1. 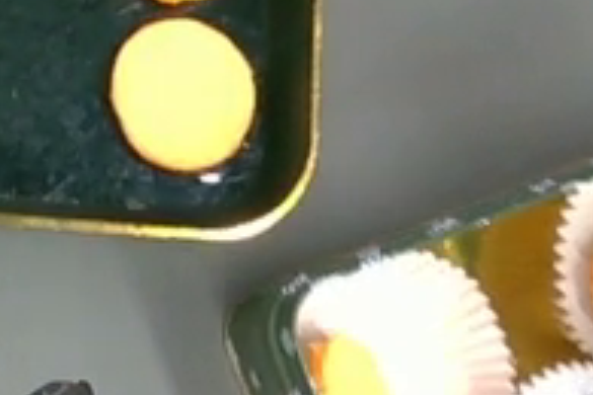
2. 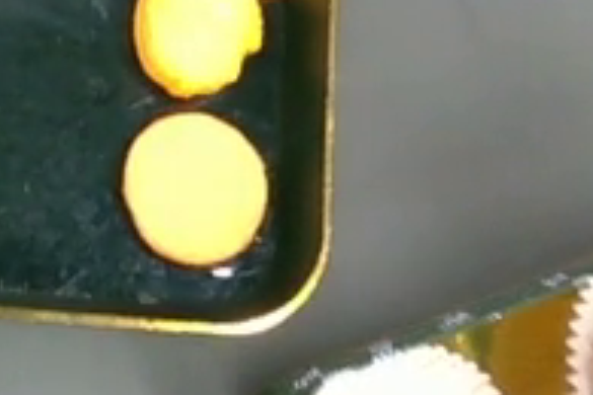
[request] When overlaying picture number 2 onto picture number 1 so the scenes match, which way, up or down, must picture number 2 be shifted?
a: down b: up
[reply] b: up
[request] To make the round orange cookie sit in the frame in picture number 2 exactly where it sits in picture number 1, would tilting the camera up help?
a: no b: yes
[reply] a: no
